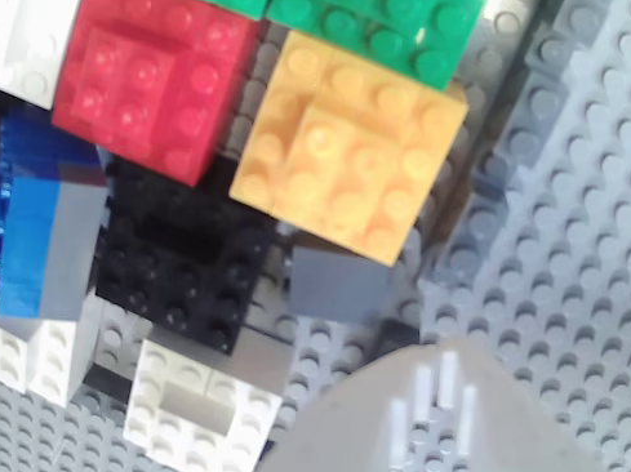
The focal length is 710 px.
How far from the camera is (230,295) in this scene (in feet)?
0.42

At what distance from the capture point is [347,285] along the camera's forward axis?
13.7 cm

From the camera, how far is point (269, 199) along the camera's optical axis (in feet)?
0.39

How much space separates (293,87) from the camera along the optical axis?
112mm

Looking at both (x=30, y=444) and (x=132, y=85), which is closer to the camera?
(x=132, y=85)

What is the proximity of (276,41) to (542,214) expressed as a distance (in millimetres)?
62

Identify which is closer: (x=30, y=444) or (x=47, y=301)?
(x=47, y=301)

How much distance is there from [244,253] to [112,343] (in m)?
0.06

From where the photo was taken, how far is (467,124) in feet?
0.43

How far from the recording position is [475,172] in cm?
12.4

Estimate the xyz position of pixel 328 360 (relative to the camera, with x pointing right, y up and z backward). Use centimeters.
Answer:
(0.3, -2.8, -15.7)

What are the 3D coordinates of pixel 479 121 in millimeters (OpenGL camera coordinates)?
(31, 22, -130)

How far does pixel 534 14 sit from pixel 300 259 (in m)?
0.07

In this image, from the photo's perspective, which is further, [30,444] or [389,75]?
[30,444]

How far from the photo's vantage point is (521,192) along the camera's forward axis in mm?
134

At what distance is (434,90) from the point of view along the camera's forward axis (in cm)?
10.8

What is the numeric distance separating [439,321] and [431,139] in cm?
5.1

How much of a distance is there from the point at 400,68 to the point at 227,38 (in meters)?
0.03

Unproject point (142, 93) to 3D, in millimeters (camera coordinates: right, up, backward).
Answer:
(-28, 23, -108)

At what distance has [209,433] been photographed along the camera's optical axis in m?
0.14

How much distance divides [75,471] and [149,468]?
0.03 meters
